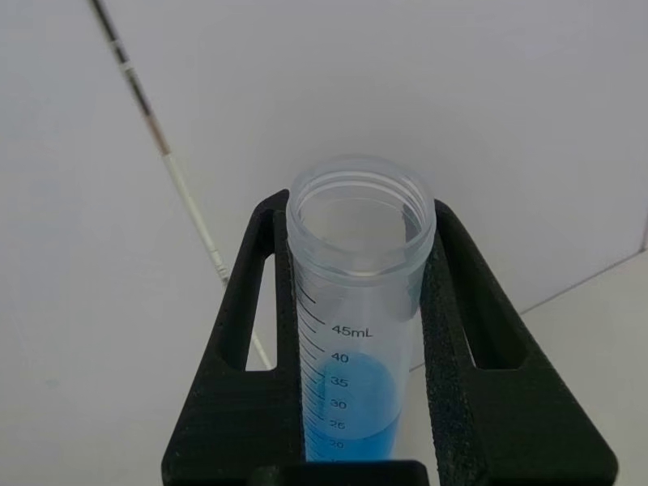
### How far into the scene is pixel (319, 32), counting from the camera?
About 11.7 in.

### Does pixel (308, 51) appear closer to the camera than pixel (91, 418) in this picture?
Yes.

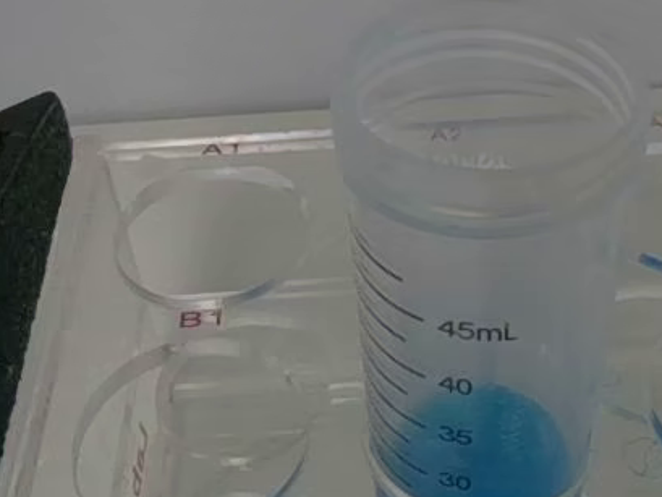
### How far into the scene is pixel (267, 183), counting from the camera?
About 10.8 in.

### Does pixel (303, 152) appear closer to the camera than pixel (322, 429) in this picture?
No.

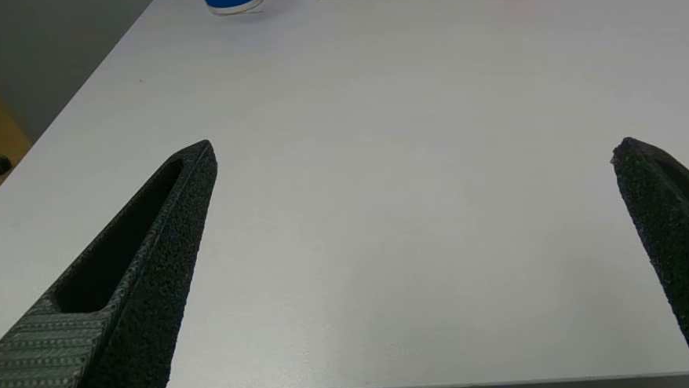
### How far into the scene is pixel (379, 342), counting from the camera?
About 9.1 in.

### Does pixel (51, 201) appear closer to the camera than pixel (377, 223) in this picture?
No.

